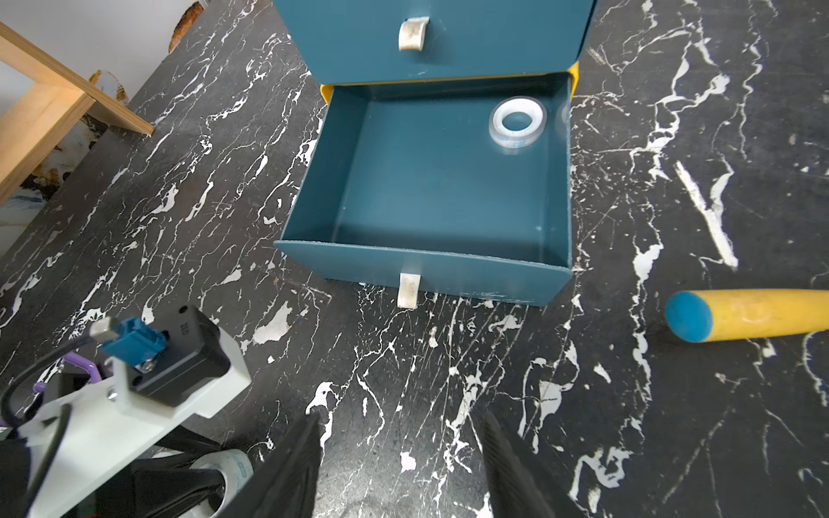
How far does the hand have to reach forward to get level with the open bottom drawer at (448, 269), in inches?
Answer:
That'd be 3.7 in.
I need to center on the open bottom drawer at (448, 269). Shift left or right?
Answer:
I'm going with right.
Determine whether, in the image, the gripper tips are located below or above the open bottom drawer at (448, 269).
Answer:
In the image, the gripper tips are below the open bottom drawer at (448, 269).
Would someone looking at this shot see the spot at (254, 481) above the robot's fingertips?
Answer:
No.
